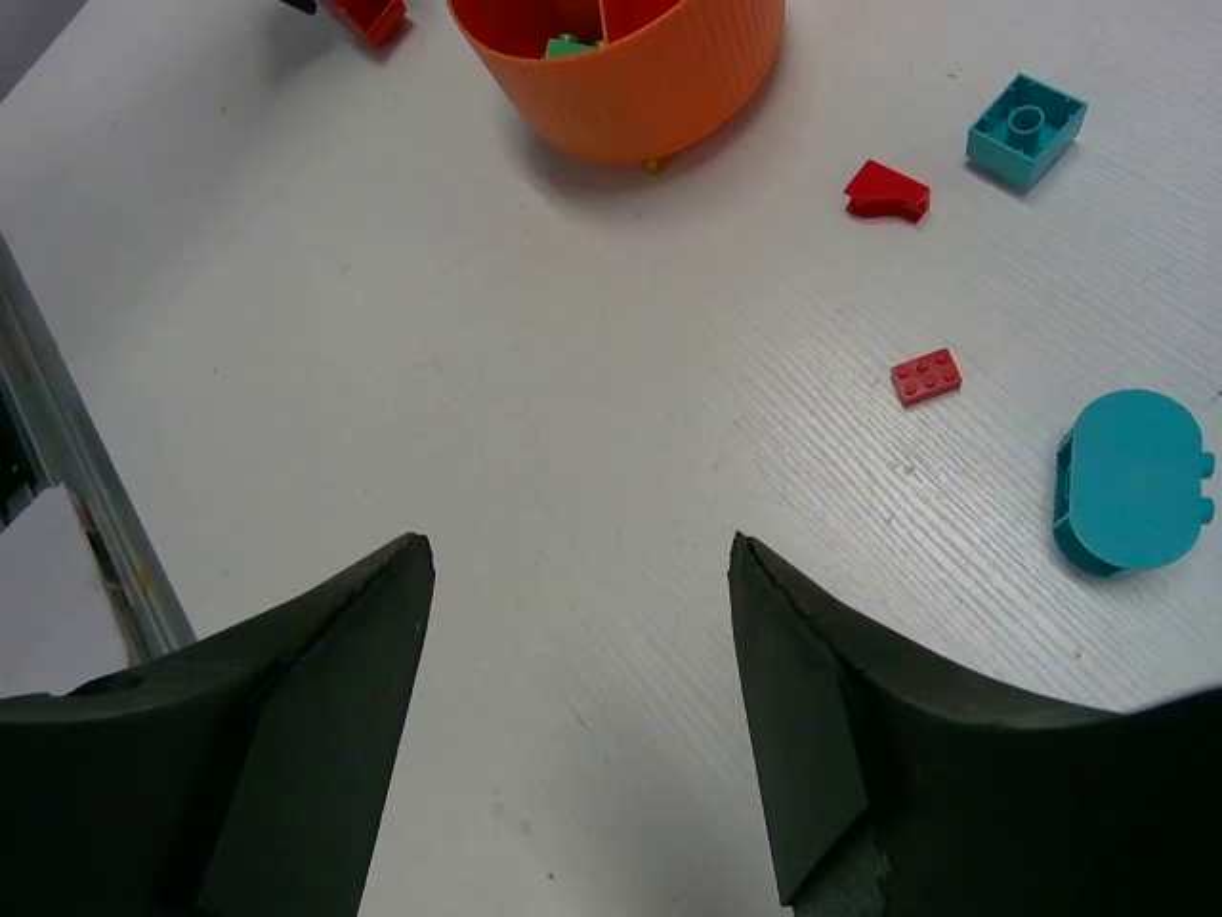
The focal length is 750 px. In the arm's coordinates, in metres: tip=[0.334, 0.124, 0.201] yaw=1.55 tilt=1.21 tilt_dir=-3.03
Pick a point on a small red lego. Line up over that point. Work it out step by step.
Small red lego: at (927, 377)
Spot straight below the gripper: (744, 633)
Gap right in the image ≈ 0.083 m
Gap up in the image ≈ 0.100 m
Image right, in the arm's axes = (cos(yaw), sin(yaw)) = (cos(1.55), sin(1.55)) = (0.021, 1.000)
Image up, in the arm's axes = (-sin(yaw), cos(yaw)) = (-1.000, 0.021)
Move = gap right × image right + gap up × image up = 0.083 × (0.021, 1.000) + 0.100 × (-1.000, 0.021) = (-0.098, 0.085) m
New position = tip + move = (0.334, 0.124) + (-0.098, 0.085) = (0.236, 0.209) m
Length of the move = √((-0.098)² + 0.085²) = 0.130 m
Already lined up (within 0.02 m)? 0.130 ≥ 0.02, so no
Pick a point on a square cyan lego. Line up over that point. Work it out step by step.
Square cyan lego: at (1028, 128)
Spot straight below the gripper: (744, 633)
Gap right in the image ≈ 0.135 m
Gap up in the image ≈ 0.205 m
Image right, in the arm's axes = (cos(yaw), sin(yaw)) = (cos(1.55), sin(1.55)) = (0.021, 1.000)
Image up, in the arm's axes = (-sin(yaw), cos(yaw)) = (-1.000, 0.021)
Move = gap right × image right + gap up × image up = 0.135 × (0.021, 1.000) + 0.205 × (-1.000, 0.021) = (-0.202, 0.139) m
New position = tip + move = (0.334, 0.124) + (-0.202, 0.139) = (0.132, 0.263) m
Length of the move = √((-0.202)² + 0.139²) = 0.245 m
Already lined up (within 0.02 m)? 0.245 ≥ 0.02, so no
